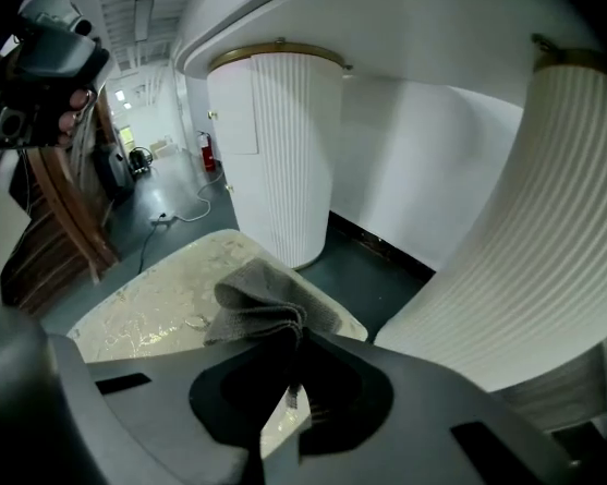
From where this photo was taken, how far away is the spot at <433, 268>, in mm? 680 mm
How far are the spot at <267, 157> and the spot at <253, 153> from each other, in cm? 4.1 cm
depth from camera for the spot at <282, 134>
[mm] 361 mm
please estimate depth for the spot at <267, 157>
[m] 0.401 m
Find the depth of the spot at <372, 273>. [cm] 77.6 cm
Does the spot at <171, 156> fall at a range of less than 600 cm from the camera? yep
